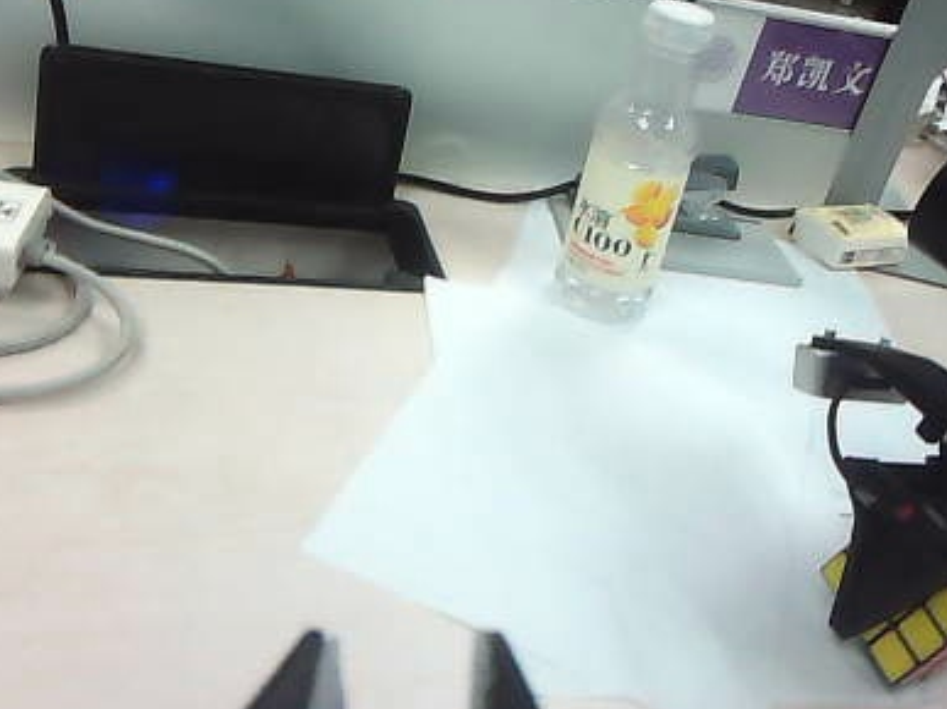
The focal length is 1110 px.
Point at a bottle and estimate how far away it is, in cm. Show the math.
Pixel: (647, 133)
Opposite edges: (595, 315), (684, 2)
Apparent span = sqrt((684 - 595)^2 + (315 - 2)^2) = 325 px
Actual span ≈ 20.4 cm
Depth = focal length * actual span / apparent span = 1110 * 20.4 / 325 = 69.7 cm
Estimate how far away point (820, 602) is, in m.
0.536
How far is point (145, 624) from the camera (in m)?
0.435
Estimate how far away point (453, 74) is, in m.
0.789
